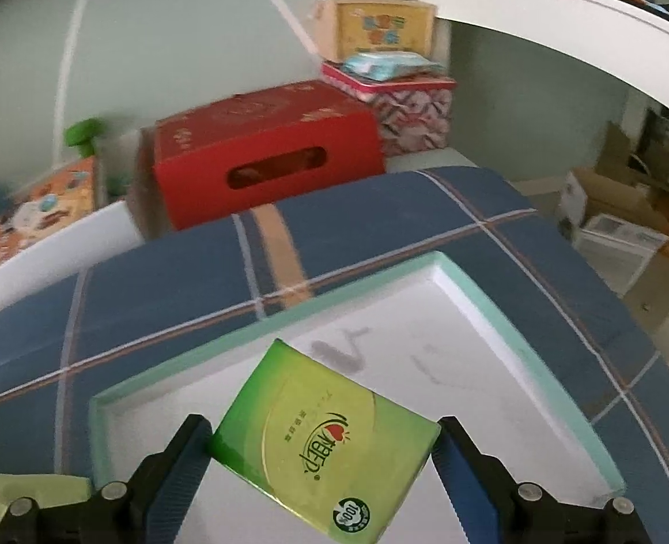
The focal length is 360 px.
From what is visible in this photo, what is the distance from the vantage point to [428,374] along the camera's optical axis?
0.234 metres

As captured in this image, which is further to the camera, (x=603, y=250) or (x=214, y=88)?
(x=214, y=88)

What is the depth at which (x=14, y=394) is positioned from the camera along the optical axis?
228 mm

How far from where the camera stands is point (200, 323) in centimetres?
28.0

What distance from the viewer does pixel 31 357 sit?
261 millimetres

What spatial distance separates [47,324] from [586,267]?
581 millimetres

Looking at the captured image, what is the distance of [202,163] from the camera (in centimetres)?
44.3

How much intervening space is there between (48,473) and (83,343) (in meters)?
0.131

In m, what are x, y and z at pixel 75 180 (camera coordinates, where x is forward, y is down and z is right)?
(0.441, -0.163, -0.403)

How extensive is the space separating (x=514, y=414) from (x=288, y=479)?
186 mm

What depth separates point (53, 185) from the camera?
0.440m

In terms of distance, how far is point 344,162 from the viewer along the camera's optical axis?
51.8cm

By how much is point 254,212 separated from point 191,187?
0.125 metres

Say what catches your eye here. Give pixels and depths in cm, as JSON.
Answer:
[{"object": "red box", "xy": [266, 154], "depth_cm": 47.3}, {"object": "green tissue pack", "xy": [320, 439], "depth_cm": 9.3}, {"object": "white tray", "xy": [484, 388], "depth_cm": 22.3}]

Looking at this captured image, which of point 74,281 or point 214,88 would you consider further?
point 214,88

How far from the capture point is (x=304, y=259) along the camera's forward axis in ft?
1.072

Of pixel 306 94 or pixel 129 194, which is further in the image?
pixel 306 94

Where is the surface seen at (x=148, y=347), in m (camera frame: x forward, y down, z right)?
(0.265, 0.060, -0.157)
